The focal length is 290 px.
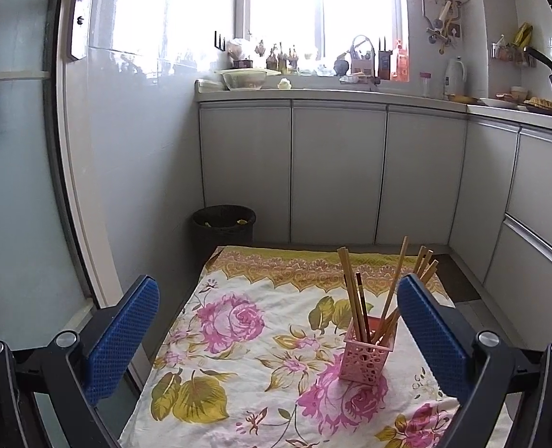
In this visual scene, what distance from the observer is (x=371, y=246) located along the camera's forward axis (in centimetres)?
136.2

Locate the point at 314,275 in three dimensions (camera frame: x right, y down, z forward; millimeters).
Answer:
(96, 132, 731)

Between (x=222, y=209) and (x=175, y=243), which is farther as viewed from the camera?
(x=222, y=209)

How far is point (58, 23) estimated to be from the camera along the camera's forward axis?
245 mm

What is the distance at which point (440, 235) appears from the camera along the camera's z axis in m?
1.31

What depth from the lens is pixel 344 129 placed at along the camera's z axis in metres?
1.15

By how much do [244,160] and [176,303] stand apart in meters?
0.66

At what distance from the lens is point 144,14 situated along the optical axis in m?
0.63

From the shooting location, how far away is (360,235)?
52.79 inches

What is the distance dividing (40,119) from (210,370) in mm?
479

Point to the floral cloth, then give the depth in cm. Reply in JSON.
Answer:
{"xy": [260, 366], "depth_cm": 48.0}

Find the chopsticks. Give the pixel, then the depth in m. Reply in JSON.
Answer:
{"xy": [358, 304], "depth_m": 0.450}

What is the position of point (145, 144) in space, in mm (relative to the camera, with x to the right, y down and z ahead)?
(-387, -226, 783)

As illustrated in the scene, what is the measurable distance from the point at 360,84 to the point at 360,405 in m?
1.53

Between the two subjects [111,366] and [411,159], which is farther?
[411,159]

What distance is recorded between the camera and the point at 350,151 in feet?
3.89

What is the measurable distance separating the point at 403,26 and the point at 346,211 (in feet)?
4.13

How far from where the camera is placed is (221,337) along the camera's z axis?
542mm

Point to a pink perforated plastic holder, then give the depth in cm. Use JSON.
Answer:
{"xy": [368, 354], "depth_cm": 40.9}

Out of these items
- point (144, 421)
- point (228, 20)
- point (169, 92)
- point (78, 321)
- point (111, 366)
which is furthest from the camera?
point (228, 20)
